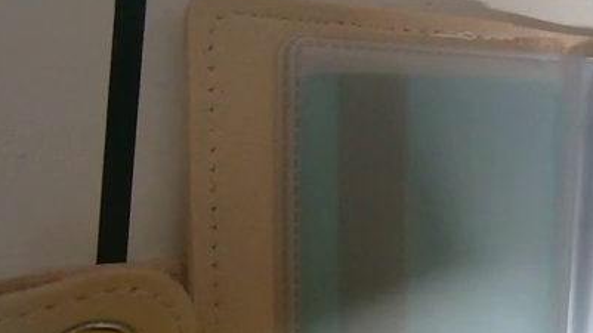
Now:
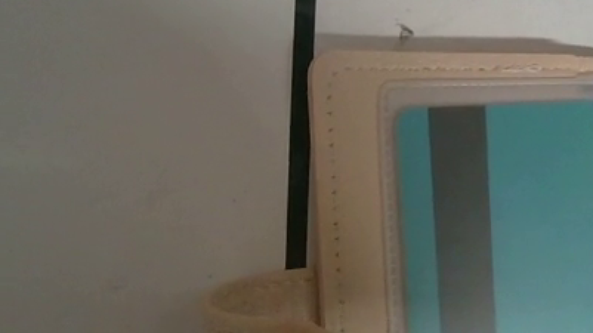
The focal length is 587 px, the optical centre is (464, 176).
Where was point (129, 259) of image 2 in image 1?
out of view
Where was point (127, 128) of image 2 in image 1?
out of view
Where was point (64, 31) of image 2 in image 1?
out of view
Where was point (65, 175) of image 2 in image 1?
out of view
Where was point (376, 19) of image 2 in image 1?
out of view
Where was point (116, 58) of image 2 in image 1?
out of view
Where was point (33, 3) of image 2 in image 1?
out of view
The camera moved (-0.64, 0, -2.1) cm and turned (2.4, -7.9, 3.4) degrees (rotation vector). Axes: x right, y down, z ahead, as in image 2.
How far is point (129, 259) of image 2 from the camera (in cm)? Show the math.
Same point in image 1: out of view, so can't triangulate
Estimated depth ≈ 10.0 cm
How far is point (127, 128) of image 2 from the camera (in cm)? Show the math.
Same point in image 1: out of view, so can't triangulate
Estimated depth ≈ 9.8 cm
